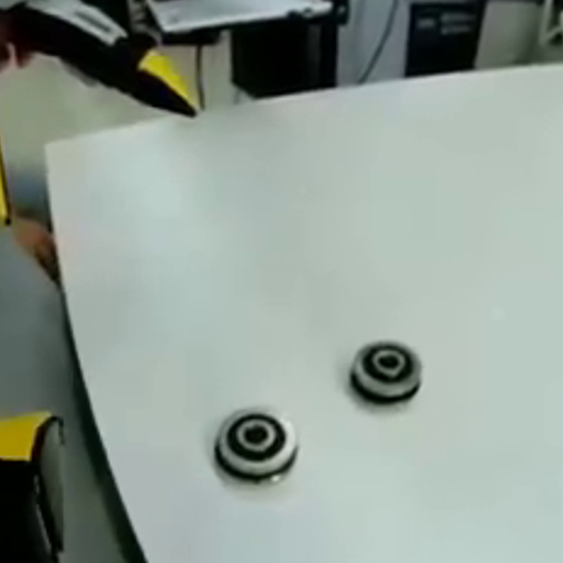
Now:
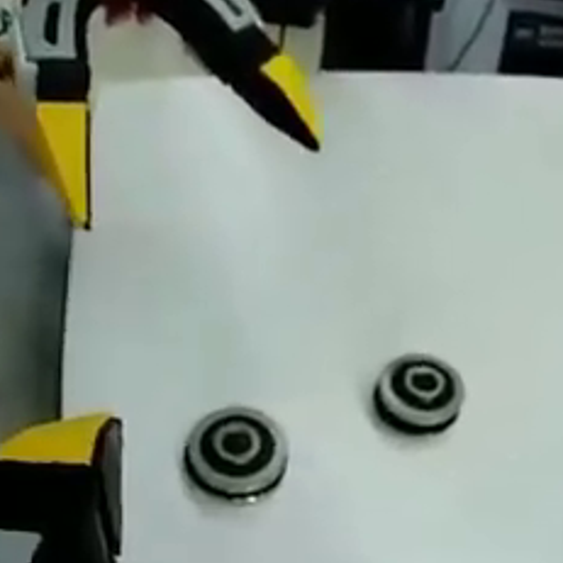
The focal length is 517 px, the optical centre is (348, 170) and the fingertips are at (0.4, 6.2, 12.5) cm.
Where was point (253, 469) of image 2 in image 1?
[271, 454]
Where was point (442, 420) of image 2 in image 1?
[407, 390]
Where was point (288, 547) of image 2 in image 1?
[310, 510]
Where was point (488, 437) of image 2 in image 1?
[449, 399]
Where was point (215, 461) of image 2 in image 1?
[241, 451]
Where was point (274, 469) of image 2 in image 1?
[287, 452]
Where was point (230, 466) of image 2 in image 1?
[252, 454]
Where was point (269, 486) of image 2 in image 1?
[285, 466]
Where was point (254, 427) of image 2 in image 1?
[267, 422]
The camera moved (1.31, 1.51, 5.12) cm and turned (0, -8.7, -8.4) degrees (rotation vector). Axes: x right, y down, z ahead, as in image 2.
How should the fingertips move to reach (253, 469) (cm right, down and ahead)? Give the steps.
Same point in image 1: (271, 454)
Lens distortion: too large to triangulate
Depth ≈ 18.0 cm
Right of the camera ≈ -3.8 cm
Down from the camera ≈ 12.0 cm
From the fingertips = (right, down, depth) - fingertips = (-3.8, 12.0, 18.0) - (0.4, 6.2, 12.5) = (-4.2, 5.8, 5.5) cm
Between the fingers? no
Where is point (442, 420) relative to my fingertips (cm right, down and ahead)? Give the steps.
Same point in image 1: (407, 390)
Lens distortion: too large to triangulate
Depth ≈ 21.5 cm
Right of the camera ≈ 4.3 cm
Down from the camera ≈ 11.5 cm
From the fingertips = (right, down, depth) - fingertips = (4.3, 11.5, 21.5) - (0.4, 6.2, 12.5) = (3.9, 5.3, 9.0) cm
Between the fingers? no
